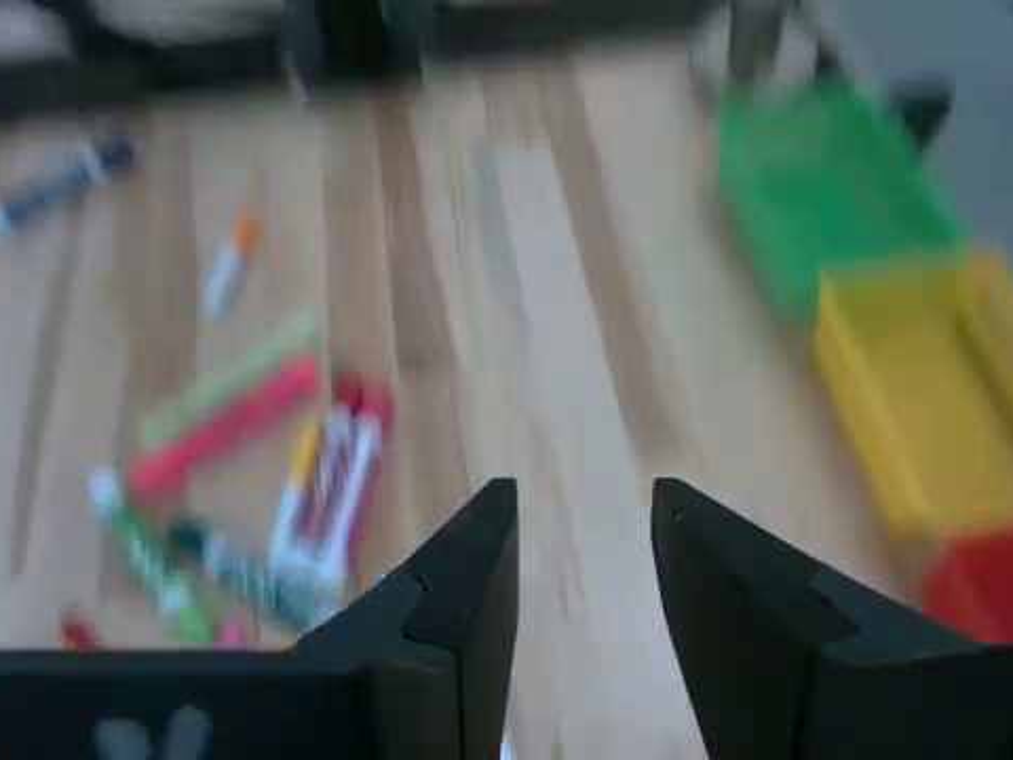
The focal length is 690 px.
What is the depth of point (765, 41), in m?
0.511
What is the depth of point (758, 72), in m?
0.528
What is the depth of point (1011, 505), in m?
0.383
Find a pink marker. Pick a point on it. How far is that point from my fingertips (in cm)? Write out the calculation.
Where the fingertips would meet: pixel (585, 500), depth ≈ 10.9 cm
Pink marker: pixel (260, 404), depth ≈ 42.2 cm
Ahead = object depth - fingertip depth = 42.2 - 10.9 = 31.3 cm
Right of the fingertips ≈ -17.0 cm
Down from the fingertips ≈ -0.6 cm
Distance = √(ahead² + right² + down²) = √(31.3² + (-17.0)² + (-0.6)²) = 35.6 cm
